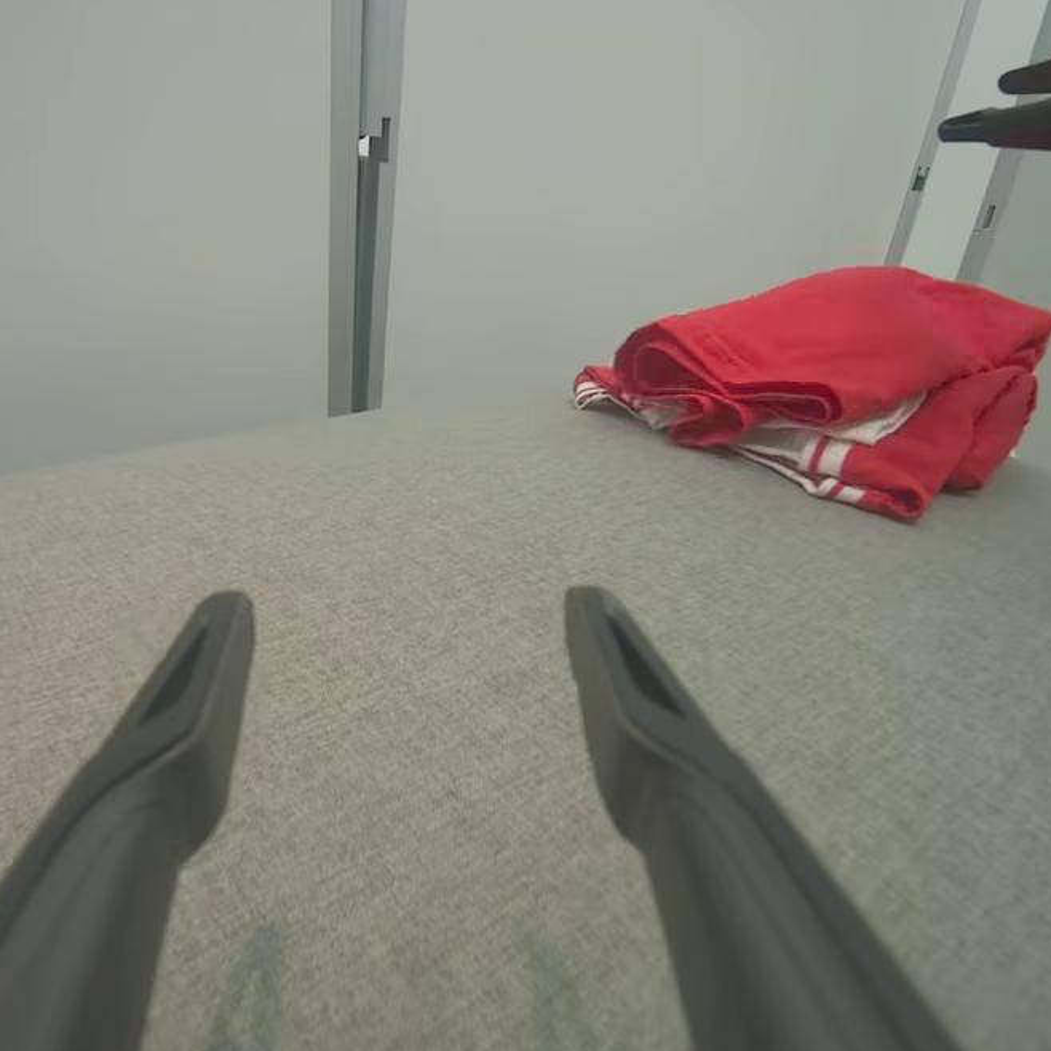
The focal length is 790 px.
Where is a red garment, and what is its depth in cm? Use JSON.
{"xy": [821, 363], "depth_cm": 35.9}
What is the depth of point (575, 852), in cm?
15.6
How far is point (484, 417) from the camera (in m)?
0.398
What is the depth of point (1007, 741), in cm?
19.7
